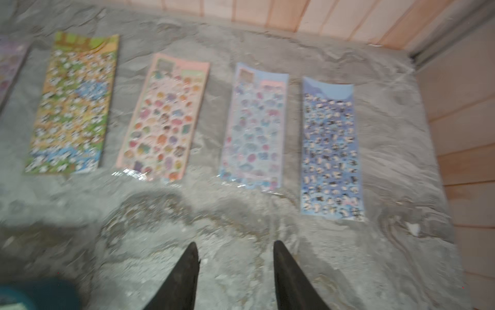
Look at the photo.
**Question:** Estimate how much forward motion is left before the fingertips come level with the blue penguin sheet at (330, 176).
**Answer:** That'd be 0.169 meters.

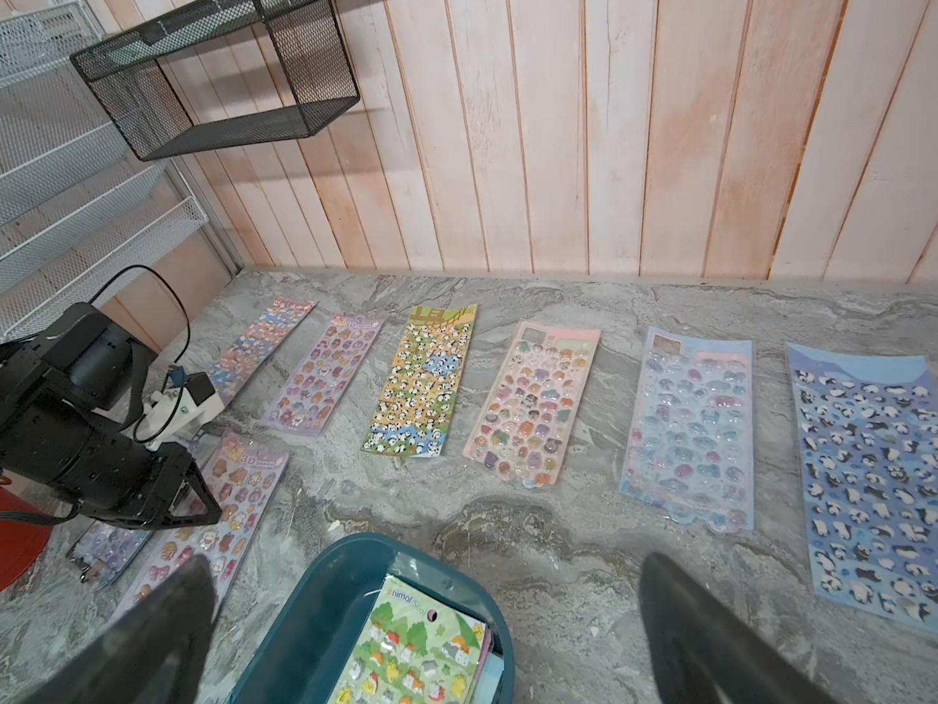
**Question:** Estimate how much forward motion is left before the fingertips come level with the green sticker sheet at (409, 430).
**Answer:** That'd be 0.327 meters.

